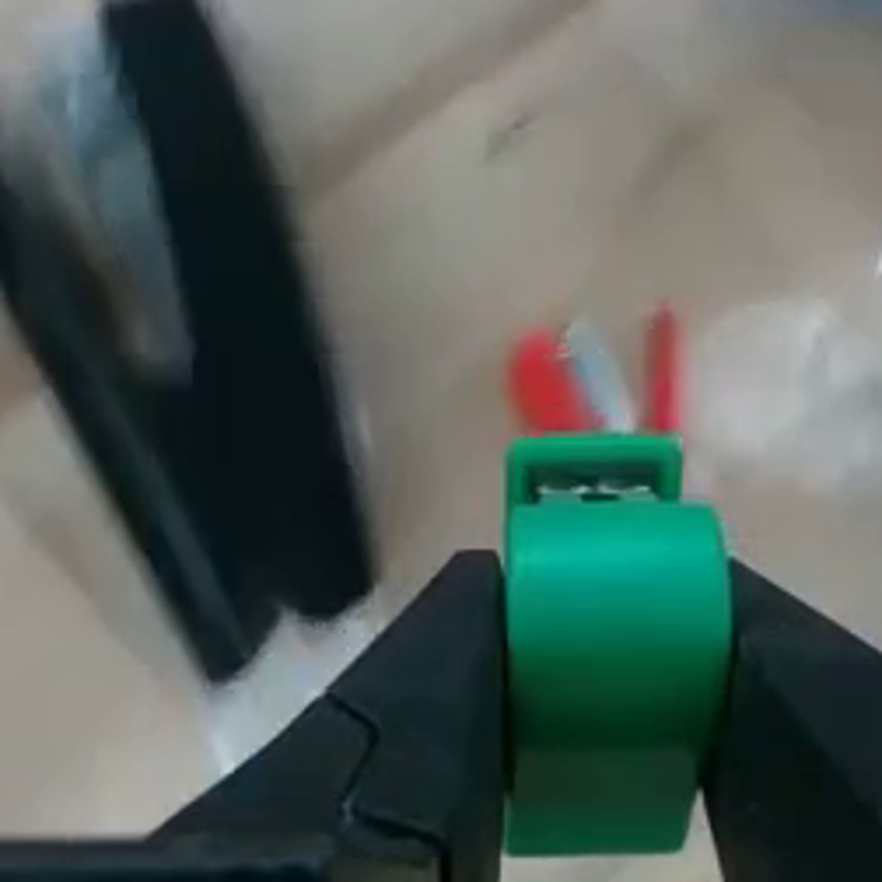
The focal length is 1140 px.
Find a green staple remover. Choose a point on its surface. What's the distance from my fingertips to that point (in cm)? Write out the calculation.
Where the fingertips would meet: pixel (599, 632), depth ≈ 11.0 cm
Green staple remover: pixel (614, 628), depth ≈ 8.8 cm
Ahead = object depth - fingertip depth = 8.8 - 11.0 = -2.2 cm
Right of the fingertips ≈ -0.1 cm
Down from the fingertips ≈ -0.4 cm
Distance = √(ahead² + right² + down²) = √((-2.2)² + (-0.1)² + (-0.4)²) = 2.2 cm
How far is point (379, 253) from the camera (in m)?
0.220
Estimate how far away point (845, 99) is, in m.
0.220
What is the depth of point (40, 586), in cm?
22.2
